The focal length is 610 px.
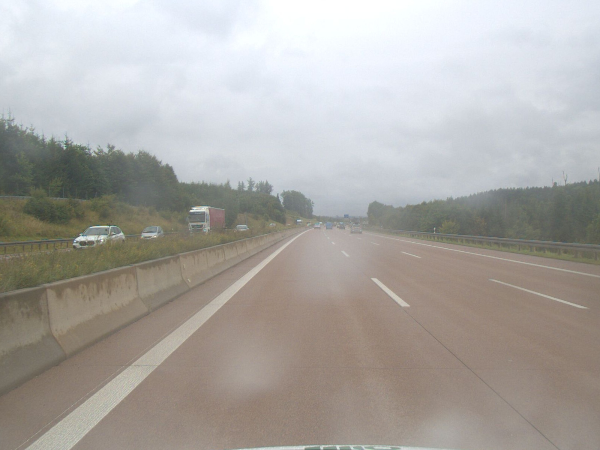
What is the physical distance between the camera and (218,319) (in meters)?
9.73

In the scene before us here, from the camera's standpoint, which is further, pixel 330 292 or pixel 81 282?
pixel 330 292

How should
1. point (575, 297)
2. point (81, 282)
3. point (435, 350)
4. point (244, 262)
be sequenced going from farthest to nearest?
point (244, 262) > point (575, 297) > point (81, 282) > point (435, 350)

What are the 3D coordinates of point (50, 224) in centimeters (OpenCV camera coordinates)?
(-2702, -11, 6666)

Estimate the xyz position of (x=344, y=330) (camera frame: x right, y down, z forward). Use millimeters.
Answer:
(640, 1449, 8736)

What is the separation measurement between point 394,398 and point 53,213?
221ft

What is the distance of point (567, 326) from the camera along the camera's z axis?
9.22 metres

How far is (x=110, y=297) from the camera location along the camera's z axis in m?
8.75

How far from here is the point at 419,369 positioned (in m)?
6.35

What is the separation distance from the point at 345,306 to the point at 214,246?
8582 millimetres

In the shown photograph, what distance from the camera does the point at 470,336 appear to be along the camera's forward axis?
8.28m

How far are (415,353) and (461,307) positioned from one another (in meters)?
4.35

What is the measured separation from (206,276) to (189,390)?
34.3ft

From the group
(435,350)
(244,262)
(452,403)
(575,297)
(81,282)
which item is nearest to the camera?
(452,403)

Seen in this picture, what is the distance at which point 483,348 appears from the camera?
746 centimetres

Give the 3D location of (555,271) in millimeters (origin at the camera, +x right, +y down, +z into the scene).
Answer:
(8711, 1510, 20376)

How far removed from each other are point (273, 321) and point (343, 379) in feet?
12.1

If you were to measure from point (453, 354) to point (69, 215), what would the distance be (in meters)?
70.4

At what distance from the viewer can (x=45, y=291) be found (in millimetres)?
6720

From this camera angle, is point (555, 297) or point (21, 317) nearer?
point (21, 317)

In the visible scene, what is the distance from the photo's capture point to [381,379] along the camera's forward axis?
602 cm

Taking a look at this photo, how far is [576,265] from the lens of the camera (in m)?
23.5

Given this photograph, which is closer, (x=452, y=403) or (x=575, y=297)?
(x=452, y=403)
